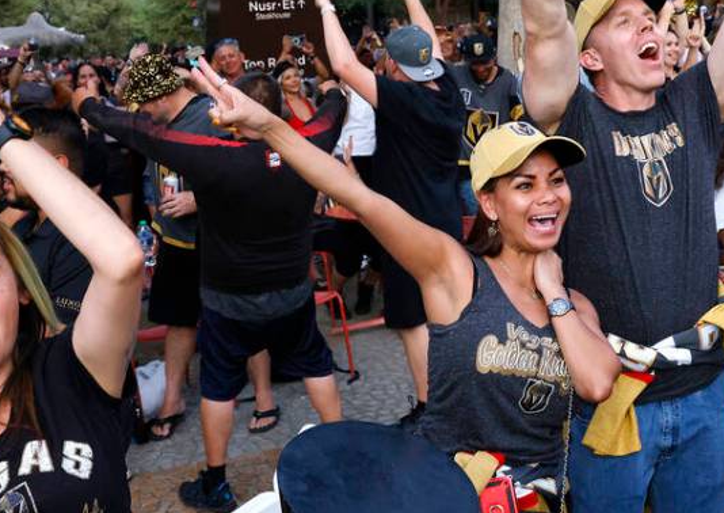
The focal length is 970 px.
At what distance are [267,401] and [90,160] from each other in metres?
2.22

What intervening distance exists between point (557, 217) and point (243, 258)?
8.68 ft

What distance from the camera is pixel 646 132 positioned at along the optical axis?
2.93 meters

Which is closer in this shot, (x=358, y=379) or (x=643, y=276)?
(x=643, y=276)

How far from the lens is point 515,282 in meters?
2.70

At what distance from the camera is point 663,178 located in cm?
290

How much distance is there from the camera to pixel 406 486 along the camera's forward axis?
1.90m

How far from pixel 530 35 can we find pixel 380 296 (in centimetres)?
666

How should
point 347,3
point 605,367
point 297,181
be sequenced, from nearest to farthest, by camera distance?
point 605,367
point 297,181
point 347,3

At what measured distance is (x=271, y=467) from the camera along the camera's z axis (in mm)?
5576

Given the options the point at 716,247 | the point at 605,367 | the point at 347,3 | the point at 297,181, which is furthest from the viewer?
the point at 347,3

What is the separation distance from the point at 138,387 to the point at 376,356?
2.03m

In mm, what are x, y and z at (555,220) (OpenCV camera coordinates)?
(535, -97, 2676)

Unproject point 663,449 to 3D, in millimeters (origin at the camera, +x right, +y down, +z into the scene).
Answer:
(924, 592, 2908)

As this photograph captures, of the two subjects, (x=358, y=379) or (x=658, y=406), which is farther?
(x=358, y=379)

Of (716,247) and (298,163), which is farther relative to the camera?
(716,247)

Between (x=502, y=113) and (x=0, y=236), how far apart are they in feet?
17.9

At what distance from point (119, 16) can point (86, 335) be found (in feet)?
225

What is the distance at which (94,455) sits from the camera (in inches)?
86.7

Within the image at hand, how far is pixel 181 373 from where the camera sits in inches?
258

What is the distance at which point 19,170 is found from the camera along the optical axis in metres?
2.18

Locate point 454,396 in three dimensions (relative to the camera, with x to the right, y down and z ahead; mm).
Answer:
(251, 380, 2592)

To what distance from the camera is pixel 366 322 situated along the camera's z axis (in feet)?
27.1
